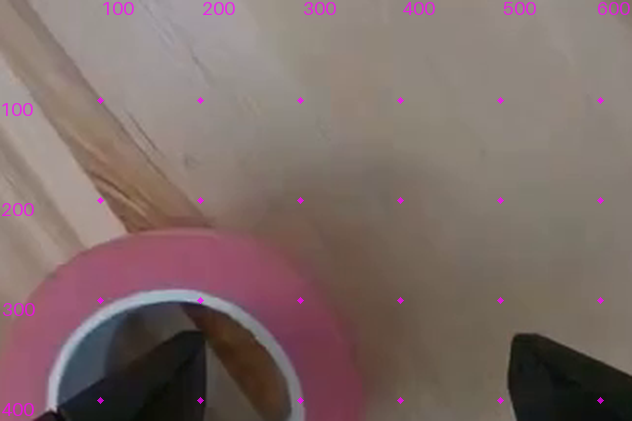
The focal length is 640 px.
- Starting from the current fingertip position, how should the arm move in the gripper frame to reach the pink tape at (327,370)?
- left 0.6 cm; up 0.4 cm; back 0.6 cm
